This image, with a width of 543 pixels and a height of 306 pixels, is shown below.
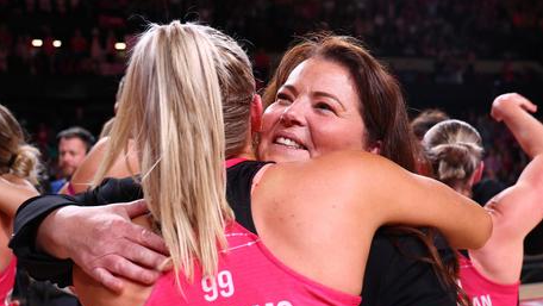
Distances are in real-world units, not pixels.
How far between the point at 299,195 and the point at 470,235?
389 mm

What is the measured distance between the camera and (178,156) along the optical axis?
126 cm

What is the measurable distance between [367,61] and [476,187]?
5.66 ft

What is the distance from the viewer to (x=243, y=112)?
55.6 inches

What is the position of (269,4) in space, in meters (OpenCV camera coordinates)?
(-0.03, -2.72, 15.79)

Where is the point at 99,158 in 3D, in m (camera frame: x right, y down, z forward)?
(-0.68, 0.02, 3.43)

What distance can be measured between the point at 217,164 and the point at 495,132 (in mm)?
14154

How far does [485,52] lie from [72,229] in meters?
16.5

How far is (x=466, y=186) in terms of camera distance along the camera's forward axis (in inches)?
104

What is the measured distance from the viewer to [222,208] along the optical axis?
50.5 inches

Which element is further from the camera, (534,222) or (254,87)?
(534,222)

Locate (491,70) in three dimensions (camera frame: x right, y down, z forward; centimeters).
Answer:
(428, -160, 1668)

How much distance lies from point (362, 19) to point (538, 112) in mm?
3737

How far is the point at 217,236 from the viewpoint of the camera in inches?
49.8

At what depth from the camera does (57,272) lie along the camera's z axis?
1.48 m

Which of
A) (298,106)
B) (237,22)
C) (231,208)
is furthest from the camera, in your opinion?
(237,22)

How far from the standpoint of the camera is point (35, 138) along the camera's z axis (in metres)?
11.3

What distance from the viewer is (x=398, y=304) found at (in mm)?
1388

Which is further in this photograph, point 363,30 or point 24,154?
point 363,30

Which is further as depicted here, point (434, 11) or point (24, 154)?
point (434, 11)

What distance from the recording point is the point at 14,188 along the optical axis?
8.28 ft

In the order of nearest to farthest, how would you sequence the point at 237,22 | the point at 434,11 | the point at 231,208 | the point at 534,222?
1. the point at 231,208
2. the point at 534,222
3. the point at 237,22
4. the point at 434,11

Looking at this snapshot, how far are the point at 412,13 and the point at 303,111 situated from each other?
16488mm
